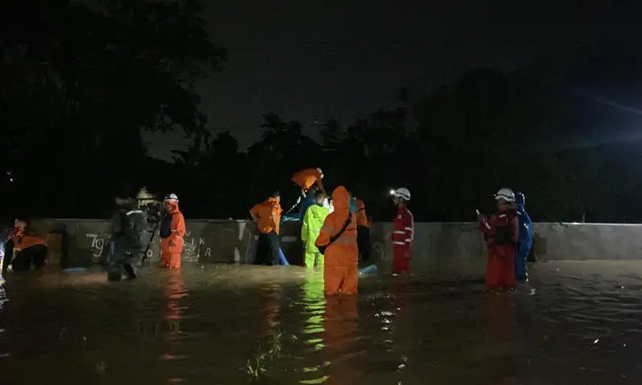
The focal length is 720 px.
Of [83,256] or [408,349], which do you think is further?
[83,256]

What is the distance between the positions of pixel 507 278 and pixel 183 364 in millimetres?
6492

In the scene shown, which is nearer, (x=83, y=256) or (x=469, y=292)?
(x=469, y=292)

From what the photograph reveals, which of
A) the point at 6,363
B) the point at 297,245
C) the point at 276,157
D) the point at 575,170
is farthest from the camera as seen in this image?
the point at 276,157

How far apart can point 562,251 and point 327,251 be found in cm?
947

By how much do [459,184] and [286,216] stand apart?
13771mm

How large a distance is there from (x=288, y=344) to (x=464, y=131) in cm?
2362

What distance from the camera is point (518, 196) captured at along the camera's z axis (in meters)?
13.1

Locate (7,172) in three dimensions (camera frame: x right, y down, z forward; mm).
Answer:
(-10895, -684, 25188)

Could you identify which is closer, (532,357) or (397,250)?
(532,357)

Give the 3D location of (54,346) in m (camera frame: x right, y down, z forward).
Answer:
(-2.59, 1.49, 7.03)

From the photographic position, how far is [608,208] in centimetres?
2775

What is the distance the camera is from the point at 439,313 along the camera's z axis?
9.19 meters

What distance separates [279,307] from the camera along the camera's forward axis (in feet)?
31.3

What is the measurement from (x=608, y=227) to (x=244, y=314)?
12.4m

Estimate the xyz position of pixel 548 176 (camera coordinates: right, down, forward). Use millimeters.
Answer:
(8484, -584, 27016)

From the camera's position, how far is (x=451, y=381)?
19.0 ft

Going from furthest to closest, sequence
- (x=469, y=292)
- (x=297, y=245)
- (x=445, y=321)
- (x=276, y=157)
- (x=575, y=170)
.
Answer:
(x=276, y=157) > (x=575, y=170) > (x=297, y=245) > (x=469, y=292) > (x=445, y=321)

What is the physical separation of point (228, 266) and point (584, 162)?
54.9 feet

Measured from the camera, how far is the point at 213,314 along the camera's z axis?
895 centimetres

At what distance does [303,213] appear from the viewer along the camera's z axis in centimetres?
1539

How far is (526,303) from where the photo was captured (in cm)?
1012

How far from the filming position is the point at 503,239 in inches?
440
